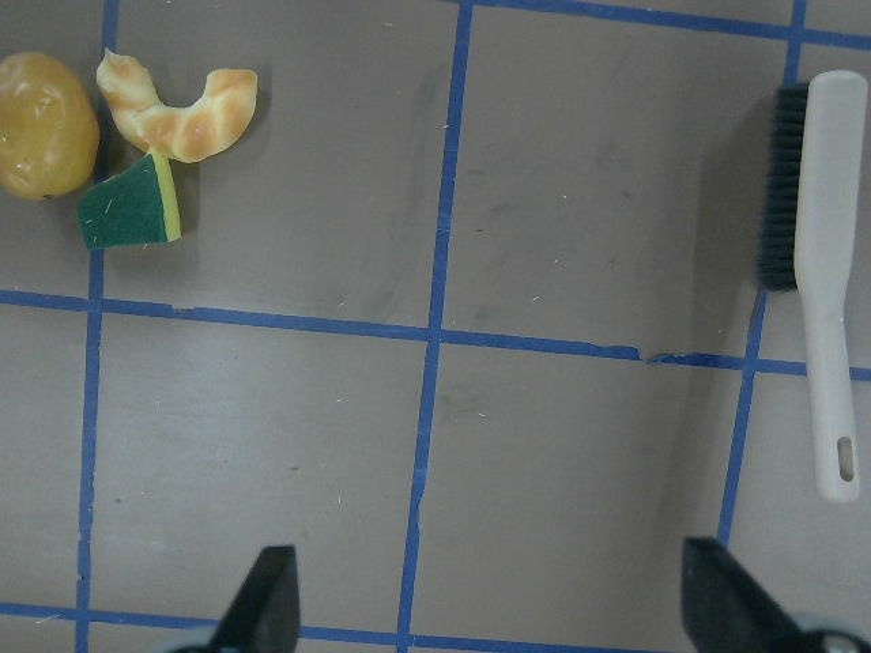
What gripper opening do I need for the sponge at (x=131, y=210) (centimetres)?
6.2 centimetres.

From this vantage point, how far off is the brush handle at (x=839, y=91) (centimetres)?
41.4 centimetres.

